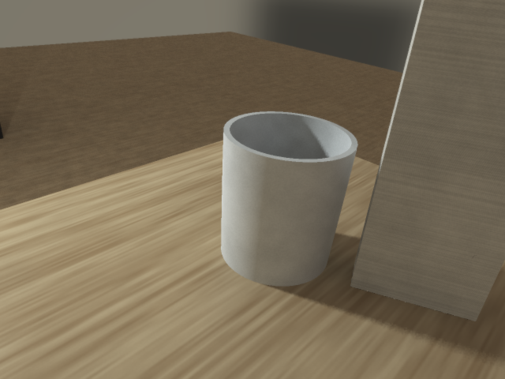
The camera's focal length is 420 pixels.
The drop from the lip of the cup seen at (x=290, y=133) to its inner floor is 8 centimetres.
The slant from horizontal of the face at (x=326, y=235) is 87°.
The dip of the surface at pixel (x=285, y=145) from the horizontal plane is 88°.
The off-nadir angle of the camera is 61°.
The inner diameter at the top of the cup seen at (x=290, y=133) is 7 centimetres.
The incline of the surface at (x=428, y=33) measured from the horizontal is 90°.
